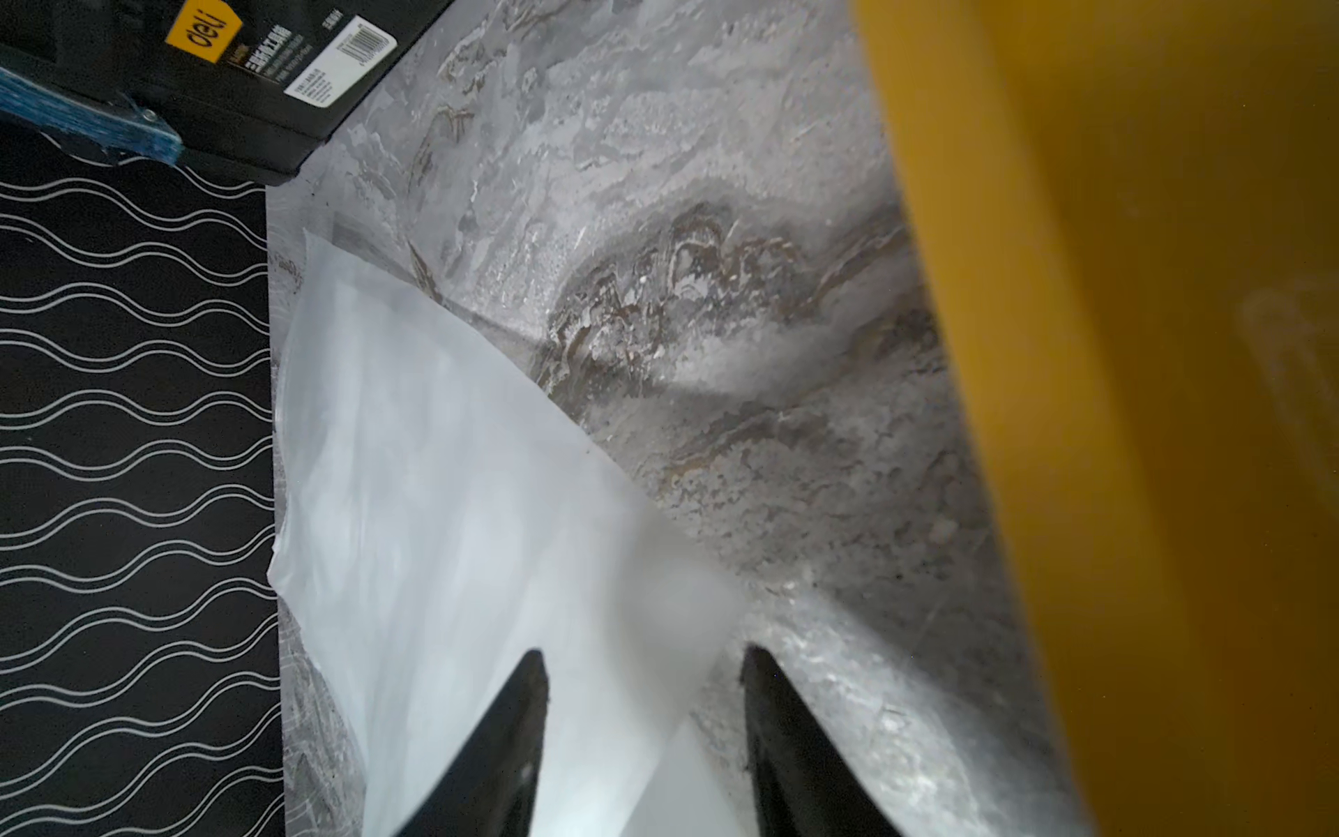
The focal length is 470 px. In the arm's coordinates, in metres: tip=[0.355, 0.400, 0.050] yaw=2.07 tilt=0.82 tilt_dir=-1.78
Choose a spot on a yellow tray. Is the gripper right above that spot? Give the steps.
Yellow tray: at (1124, 364)
Going straight down, the gripper lands at: (740, 620)
Gap right in the picture: about 0.072 m
Gap up in the picture: about 0.057 m
Picture right, in the arm's axes = (cos(yaw), sin(yaw)) = (cos(2.07), sin(2.07)) = (-0.479, 0.878)
Picture up, in the arm's axes = (-sin(yaw), cos(yaw)) = (-0.878, -0.479)
Move = gap right * picture right + gap up * picture up = 0.072 * (-0.479, 0.878) + 0.057 * (-0.878, -0.479) = (-0.085, 0.036) m
Target = tip + move = (0.355, 0.400) + (-0.085, 0.036) = (0.270, 0.436) m
Length of the move = sqrt((-0.085)^2 + 0.036^2) = 0.092 m
Lined up (within 0.02 m)? 0.092 >= 0.02, so no
